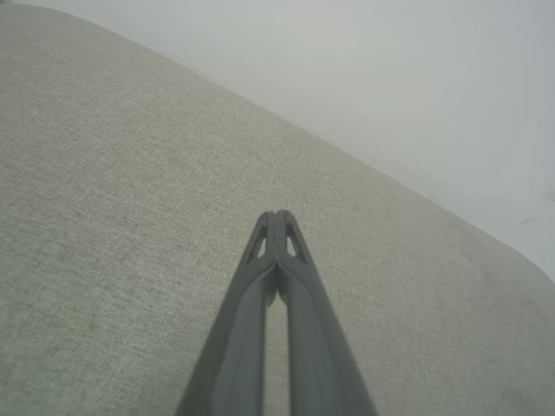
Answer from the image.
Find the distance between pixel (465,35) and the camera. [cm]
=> I'd estimate 51.1 centimeters.
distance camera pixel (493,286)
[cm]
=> Close to 37.7 centimeters.
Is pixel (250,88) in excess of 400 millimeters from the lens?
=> Yes.
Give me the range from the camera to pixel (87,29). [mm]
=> Maybe 367 millimeters.
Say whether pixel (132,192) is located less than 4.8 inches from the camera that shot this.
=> No.
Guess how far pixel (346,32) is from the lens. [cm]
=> Looks like 54.0 centimeters.
